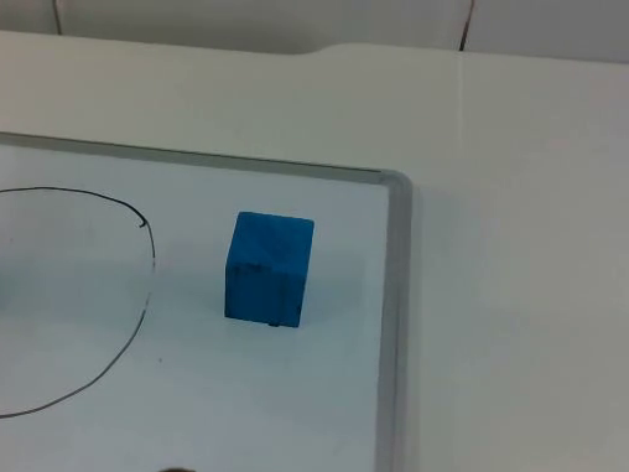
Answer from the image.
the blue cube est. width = 2 inches
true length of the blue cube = 3 inches
